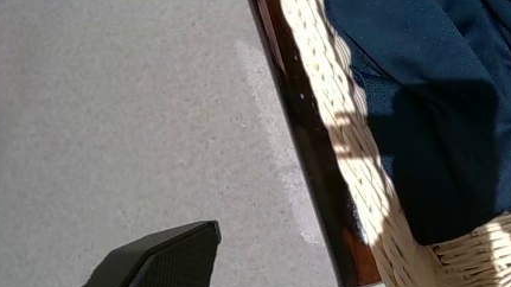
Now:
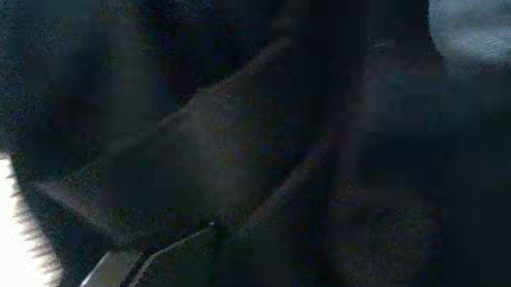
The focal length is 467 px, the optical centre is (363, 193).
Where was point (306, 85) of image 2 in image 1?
out of view
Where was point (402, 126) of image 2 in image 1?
out of view
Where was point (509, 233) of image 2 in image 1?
out of view
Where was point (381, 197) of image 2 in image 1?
out of view
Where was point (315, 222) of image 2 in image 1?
out of view
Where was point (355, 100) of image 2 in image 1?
out of view
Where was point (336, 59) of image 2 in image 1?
out of view
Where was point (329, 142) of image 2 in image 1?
out of view
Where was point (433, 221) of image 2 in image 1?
out of view
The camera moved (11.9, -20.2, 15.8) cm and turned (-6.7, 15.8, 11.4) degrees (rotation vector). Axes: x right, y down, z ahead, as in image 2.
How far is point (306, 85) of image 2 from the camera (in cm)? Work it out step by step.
In image 1: out of view, so can't triangulate
Estimated depth ≈ 9.2 cm
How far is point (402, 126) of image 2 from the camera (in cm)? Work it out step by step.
In image 1: out of view, so can't triangulate
Estimated depth ≈ 9.5 cm
